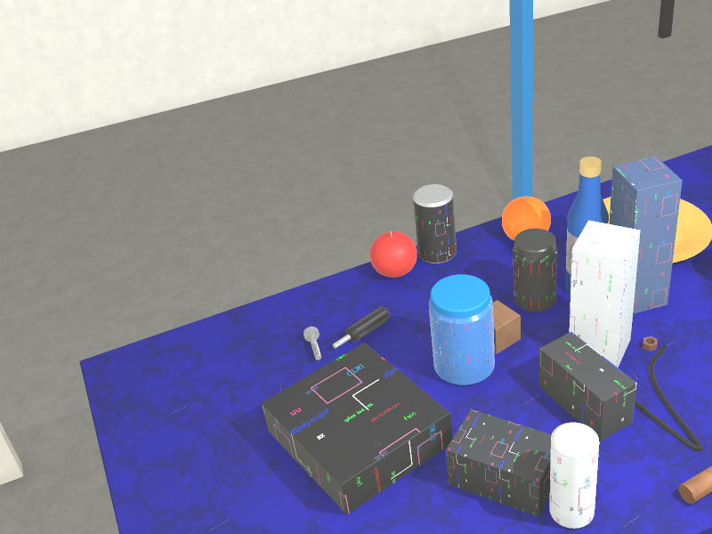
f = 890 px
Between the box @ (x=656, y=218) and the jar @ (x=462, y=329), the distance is thirty-two centimetres.
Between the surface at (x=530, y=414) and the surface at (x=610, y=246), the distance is twenty-five centimetres.
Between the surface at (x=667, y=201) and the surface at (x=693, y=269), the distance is twenty-three centimetres.
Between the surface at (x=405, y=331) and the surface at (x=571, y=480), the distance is forty-three centimetres.
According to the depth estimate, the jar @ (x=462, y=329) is one hundred twenty-one centimetres from the camera.
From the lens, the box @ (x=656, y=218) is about one hundred twenty-six centimetres away.
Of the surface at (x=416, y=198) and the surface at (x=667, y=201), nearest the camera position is the surface at (x=667, y=201).
